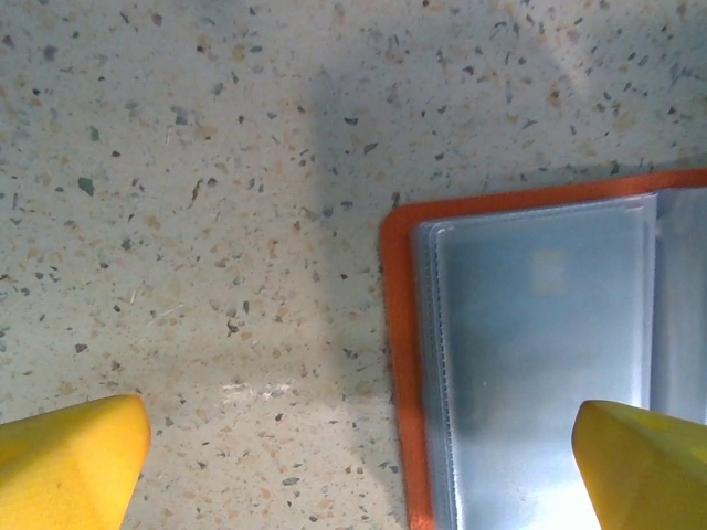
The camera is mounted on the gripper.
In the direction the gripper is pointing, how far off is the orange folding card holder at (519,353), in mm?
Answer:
19 millimeters.
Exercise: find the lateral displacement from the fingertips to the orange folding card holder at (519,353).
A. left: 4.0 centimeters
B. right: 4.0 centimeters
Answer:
B
